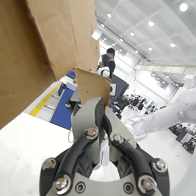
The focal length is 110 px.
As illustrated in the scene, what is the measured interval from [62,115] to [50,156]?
0.771 metres

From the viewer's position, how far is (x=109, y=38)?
22.597 ft

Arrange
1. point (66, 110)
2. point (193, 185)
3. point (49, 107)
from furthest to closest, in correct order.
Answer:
point (49, 107) > point (66, 110) > point (193, 185)

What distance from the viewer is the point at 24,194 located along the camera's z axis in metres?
0.289

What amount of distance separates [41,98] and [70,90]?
1752 millimetres

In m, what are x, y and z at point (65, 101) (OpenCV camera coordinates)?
(-0.333, 0.037, 1.167)

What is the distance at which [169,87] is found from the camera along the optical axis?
21.051 feet

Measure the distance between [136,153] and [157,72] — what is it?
287.44 inches

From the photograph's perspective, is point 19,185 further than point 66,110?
No

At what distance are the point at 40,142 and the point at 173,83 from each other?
7550mm

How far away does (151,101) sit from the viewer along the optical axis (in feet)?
21.106

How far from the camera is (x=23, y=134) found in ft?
1.625

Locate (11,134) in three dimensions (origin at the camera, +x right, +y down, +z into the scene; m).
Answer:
(-0.355, 0.151, 0.458)

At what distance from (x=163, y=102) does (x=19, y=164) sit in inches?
290.71

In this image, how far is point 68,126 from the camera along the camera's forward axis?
123.3 cm

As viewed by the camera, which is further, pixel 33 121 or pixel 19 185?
pixel 33 121

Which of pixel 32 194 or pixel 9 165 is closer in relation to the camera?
pixel 32 194

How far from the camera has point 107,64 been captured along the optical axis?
249.4 centimetres

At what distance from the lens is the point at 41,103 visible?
7.793 feet

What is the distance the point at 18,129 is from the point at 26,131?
0.033 metres

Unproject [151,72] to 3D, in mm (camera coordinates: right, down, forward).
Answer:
(3029, -1425, 6435)

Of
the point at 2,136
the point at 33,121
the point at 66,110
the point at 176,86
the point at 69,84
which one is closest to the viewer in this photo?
the point at 2,136

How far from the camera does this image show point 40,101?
2421 millimetres
